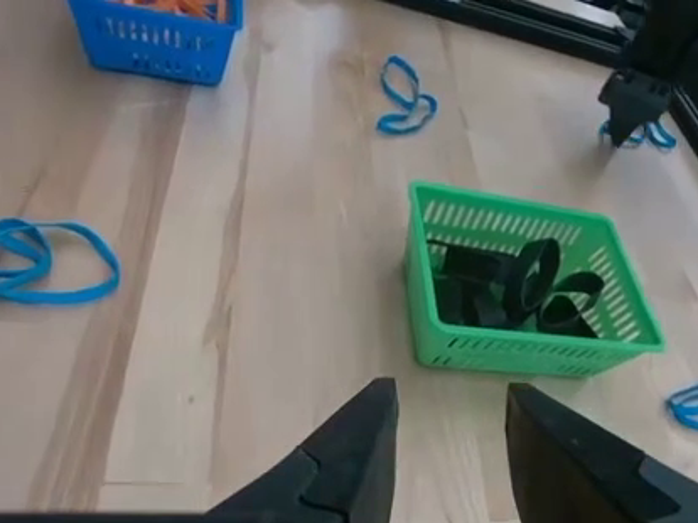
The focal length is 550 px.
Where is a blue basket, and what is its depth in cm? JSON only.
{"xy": [140, 41], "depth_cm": 37.7}
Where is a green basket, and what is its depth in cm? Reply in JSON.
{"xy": [466, 218], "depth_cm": 36.3}
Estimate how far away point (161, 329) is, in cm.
28.9
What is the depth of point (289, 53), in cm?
48.6
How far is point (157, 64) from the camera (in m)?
0.395
